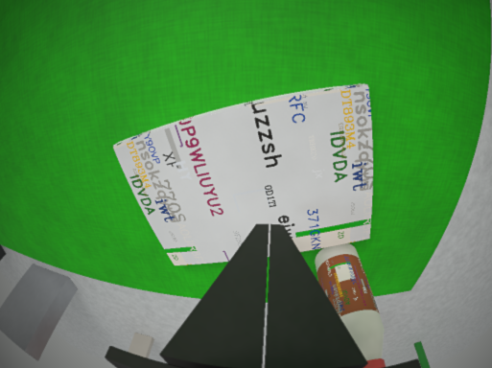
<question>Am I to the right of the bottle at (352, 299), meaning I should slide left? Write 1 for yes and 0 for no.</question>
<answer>0</answer>
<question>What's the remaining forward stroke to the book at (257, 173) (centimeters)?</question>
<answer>Around 2.8 centimeters</answer>
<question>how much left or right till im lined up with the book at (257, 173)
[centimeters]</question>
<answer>Left: 0.9 centimeters</answer>
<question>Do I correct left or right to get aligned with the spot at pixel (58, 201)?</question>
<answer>Left</answer>
